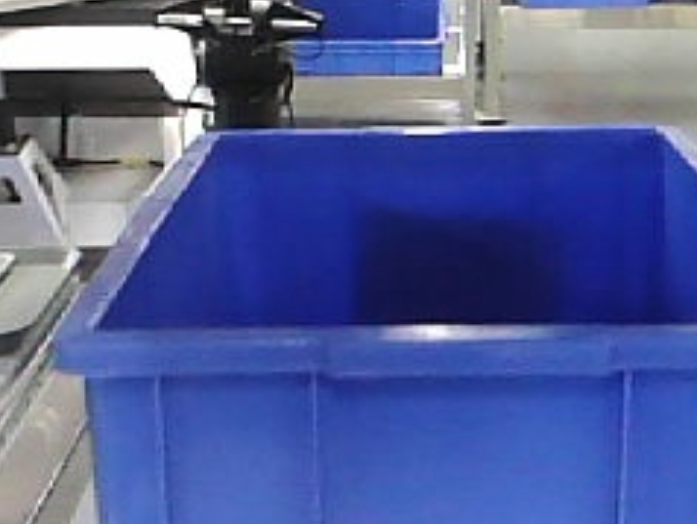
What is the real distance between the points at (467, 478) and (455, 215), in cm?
44.1
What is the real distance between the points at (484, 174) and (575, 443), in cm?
44.2
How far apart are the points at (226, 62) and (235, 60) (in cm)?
1.2
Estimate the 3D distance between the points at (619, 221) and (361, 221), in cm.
19.1
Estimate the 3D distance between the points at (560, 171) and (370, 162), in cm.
13.9
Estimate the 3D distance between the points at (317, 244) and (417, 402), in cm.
44.4
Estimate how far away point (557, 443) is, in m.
0.643
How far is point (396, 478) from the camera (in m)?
0.644
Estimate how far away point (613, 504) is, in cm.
65.0
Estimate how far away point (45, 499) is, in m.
0.813
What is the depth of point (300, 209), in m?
1.056
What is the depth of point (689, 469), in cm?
64.6
